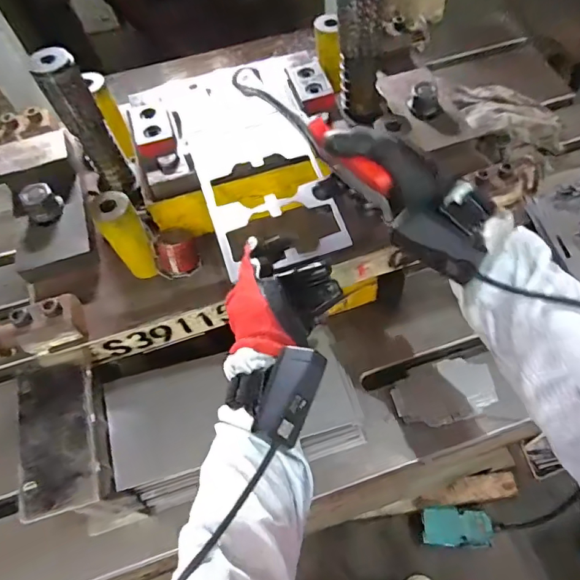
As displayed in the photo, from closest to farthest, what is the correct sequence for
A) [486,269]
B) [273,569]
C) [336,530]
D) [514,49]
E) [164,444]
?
[273,569] < [486,269] < [164,444] < [514,49] < [336,530]

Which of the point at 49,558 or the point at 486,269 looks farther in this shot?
the point at 49,558

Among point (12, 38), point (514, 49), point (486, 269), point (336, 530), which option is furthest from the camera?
point (336, 530)

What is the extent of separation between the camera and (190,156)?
51.8 centimetres

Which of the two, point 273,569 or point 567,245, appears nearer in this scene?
point 273,569

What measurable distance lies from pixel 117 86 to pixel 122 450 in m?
1.122

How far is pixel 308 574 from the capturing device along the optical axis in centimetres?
117.5

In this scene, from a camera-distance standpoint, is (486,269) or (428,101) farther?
(428,101)

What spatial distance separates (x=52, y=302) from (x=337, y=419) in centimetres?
32.7

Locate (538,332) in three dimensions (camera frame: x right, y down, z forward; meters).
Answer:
(0.176, 0.030, 0.306)

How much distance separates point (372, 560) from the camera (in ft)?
3.989

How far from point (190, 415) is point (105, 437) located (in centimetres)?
8.6

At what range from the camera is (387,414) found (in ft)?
1.803

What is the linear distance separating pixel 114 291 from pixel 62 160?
210 millimetres

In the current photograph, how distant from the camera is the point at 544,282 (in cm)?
31.2

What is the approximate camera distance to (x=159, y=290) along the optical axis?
1.843ft

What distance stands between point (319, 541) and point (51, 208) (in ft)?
3.517

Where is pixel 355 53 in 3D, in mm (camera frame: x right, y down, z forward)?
(74, -248, 523)

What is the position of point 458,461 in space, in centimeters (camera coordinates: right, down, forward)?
(49.1, 50.3, 124.1)

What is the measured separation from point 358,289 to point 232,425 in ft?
1.057

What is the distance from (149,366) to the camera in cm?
65.7

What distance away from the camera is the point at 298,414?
1.030ft

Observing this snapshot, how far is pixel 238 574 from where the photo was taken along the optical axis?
0.273 m
